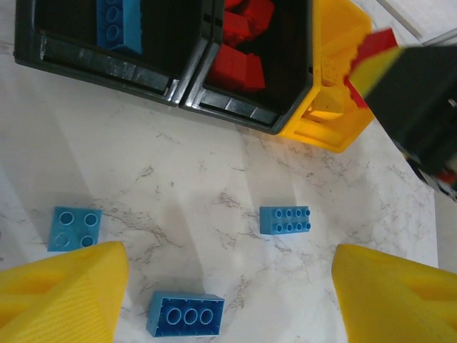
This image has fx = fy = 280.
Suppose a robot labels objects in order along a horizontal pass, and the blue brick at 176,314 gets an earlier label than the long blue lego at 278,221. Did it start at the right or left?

left

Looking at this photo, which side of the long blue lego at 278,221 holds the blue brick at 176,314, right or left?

left

